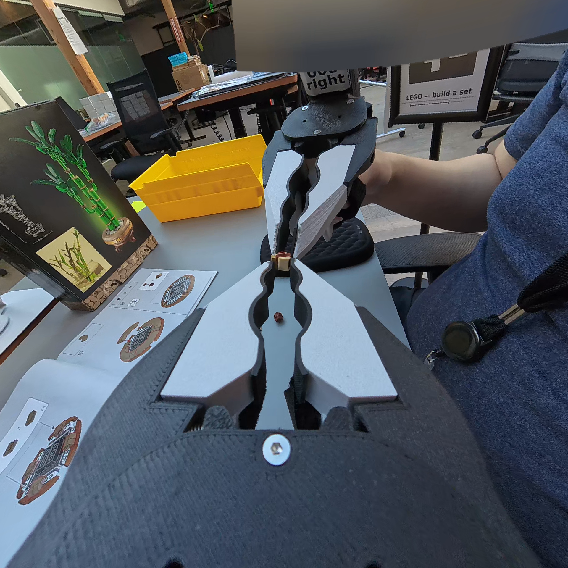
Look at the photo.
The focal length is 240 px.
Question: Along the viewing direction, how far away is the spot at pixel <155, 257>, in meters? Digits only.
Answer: 0.494

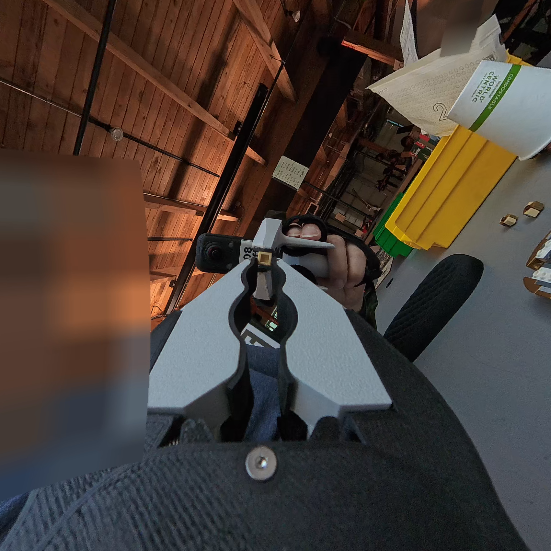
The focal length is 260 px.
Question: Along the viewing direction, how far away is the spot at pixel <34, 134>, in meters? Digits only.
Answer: 2.090

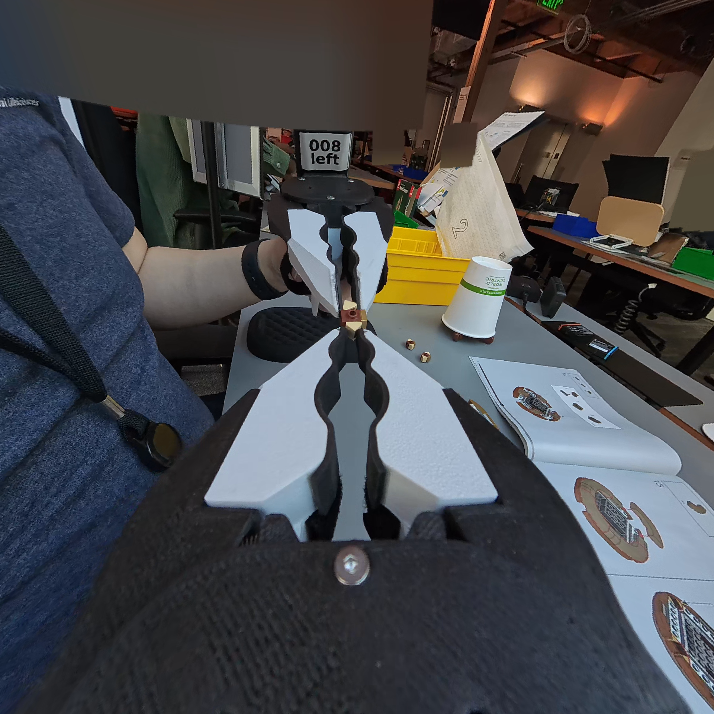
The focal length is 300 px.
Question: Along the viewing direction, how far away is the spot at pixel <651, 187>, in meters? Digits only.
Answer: 1.542

